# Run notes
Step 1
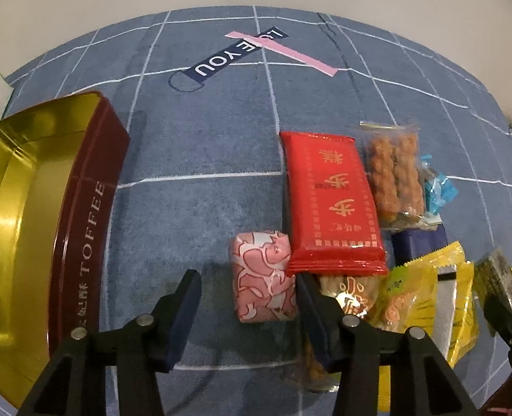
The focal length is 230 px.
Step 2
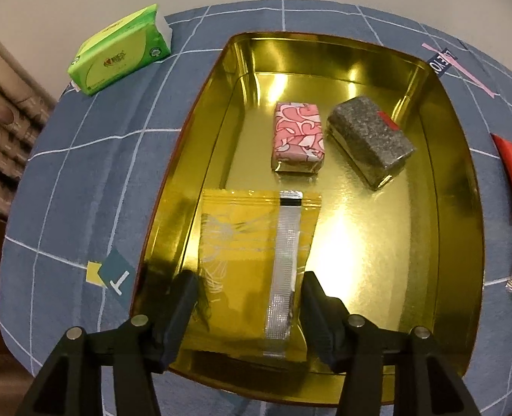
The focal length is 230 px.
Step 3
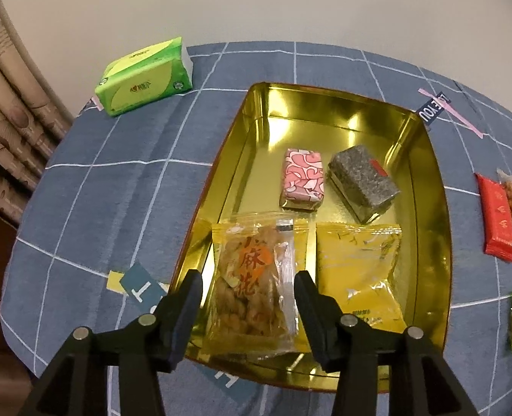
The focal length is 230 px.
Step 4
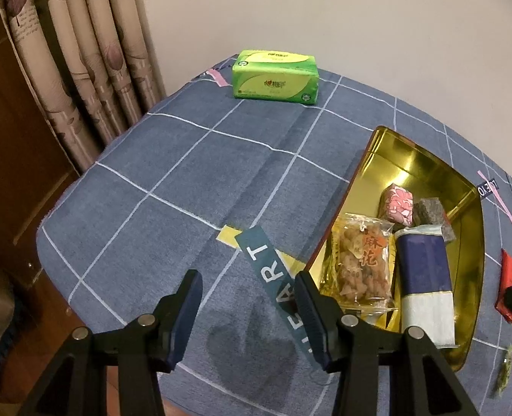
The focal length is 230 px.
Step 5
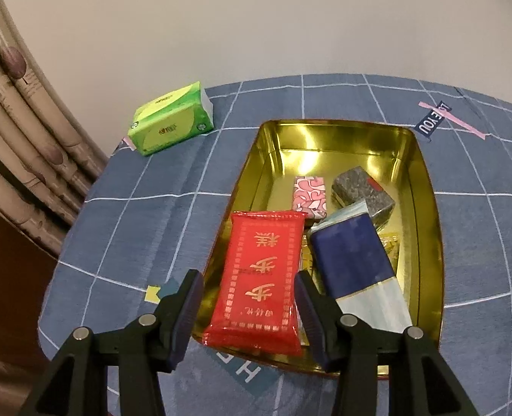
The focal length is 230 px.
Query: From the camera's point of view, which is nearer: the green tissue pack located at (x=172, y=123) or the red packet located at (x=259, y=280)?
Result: red packet
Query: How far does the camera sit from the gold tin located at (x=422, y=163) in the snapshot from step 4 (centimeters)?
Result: 24.6
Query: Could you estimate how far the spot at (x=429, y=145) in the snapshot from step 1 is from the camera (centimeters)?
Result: 19.0
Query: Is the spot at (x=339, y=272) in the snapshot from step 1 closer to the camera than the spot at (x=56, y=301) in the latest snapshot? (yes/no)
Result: yes
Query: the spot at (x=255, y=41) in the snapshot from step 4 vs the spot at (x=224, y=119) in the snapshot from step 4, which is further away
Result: spot at (x=255, y=41) in the snapshot from step 4
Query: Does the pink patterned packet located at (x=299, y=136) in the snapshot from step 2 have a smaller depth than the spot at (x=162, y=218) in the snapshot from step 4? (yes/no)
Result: yes
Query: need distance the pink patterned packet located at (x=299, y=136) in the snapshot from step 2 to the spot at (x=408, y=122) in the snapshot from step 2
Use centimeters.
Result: 11.4
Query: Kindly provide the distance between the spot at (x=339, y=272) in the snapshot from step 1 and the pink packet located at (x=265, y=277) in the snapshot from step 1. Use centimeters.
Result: 4.2
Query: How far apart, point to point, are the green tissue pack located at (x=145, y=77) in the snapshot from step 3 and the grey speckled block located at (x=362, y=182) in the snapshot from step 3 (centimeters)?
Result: 28.5
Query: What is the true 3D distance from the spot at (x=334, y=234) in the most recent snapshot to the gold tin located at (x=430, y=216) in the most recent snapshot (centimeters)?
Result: 8.9
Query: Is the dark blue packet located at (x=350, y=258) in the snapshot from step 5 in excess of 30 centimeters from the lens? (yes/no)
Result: no
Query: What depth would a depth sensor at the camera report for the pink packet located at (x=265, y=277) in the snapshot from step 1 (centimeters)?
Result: 11.5
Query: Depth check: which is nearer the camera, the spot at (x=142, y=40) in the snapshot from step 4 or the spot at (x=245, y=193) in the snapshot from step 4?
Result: spot at (x=245, y=193) in the snapshot from step 4
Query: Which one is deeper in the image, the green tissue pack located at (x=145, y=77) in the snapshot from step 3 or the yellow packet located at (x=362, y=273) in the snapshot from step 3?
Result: green tissue pack
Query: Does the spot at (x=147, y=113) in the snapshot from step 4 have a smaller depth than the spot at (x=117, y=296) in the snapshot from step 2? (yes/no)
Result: no
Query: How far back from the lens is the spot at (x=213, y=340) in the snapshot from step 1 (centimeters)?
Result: 12.3
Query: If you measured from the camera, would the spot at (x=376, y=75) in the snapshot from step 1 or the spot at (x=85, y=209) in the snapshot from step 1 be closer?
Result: spot at (x=85, y=209) in the snapshot from step 1
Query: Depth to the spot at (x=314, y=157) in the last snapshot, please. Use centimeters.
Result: 27.2
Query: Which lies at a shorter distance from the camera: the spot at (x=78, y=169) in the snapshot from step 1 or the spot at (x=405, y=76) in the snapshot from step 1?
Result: spot at (x=78, y=169) in the snapshot from step 1
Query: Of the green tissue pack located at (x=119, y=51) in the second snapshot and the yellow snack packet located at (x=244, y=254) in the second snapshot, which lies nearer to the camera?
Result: yellow snack packet
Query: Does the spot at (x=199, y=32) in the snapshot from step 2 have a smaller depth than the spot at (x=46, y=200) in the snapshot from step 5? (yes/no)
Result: yes
